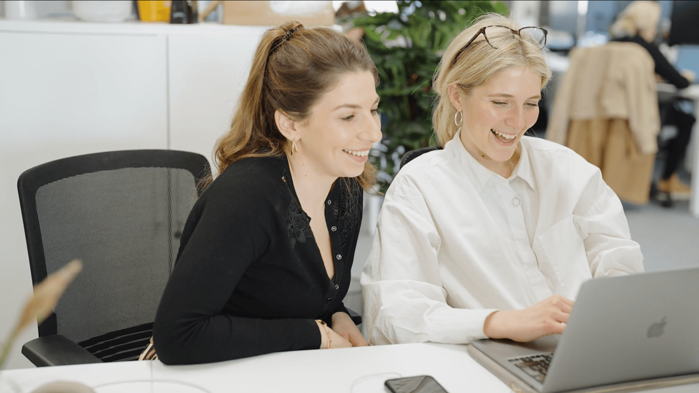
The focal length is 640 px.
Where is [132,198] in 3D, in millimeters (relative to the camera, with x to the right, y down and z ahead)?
(-529, 5, 1554)

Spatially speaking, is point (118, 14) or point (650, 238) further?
point (650, 238)

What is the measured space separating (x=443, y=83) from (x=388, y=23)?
1.10 m

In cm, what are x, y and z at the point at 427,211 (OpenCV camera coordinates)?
(17, 3, 142)

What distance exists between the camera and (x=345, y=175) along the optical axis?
1.33 m

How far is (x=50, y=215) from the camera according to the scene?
1402mm

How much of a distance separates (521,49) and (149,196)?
96 cm

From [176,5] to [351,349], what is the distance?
136 centimetres

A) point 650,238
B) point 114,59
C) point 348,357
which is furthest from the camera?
point 650,238

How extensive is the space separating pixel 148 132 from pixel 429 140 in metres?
0.95

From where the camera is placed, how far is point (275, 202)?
1.24 meters

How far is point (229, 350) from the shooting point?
109 cm

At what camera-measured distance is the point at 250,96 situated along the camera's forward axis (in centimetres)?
138

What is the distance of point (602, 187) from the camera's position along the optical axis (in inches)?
61.4

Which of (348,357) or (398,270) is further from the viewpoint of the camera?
(398,270)

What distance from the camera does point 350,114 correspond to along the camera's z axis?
1303 millimetres

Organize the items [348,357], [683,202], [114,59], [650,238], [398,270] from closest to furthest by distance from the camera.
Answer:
[348,357] < [398,270] < [114,59] < [650,238] < [683,202]

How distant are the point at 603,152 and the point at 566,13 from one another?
2716 mm

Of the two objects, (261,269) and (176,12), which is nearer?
(261,269)

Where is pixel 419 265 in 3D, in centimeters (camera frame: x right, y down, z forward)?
(15, 15, 138)

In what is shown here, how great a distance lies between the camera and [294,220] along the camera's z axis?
50.5 inches

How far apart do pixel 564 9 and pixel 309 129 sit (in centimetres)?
600

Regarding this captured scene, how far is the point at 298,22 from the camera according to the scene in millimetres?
1412
